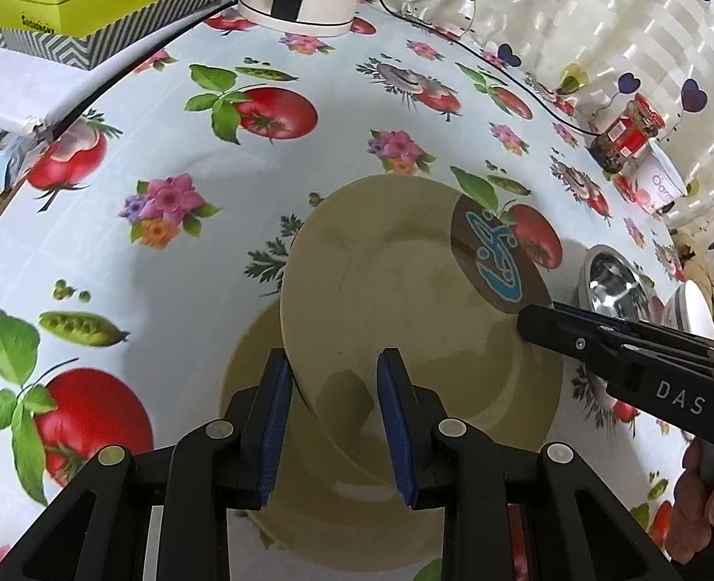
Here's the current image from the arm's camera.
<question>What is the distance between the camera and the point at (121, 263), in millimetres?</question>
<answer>167 mm</answer>
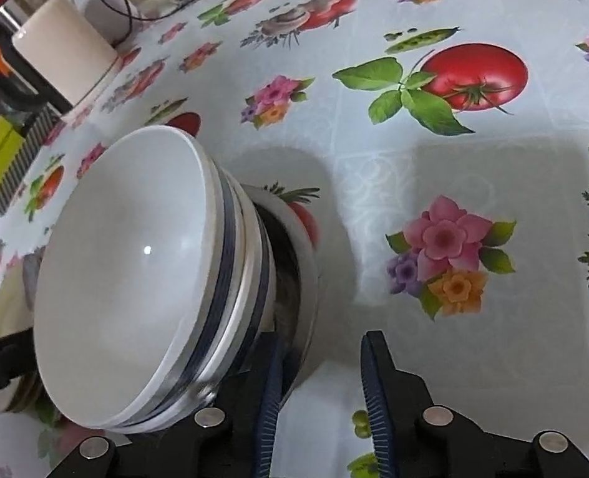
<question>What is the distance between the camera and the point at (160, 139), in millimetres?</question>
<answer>132 mm</answer>
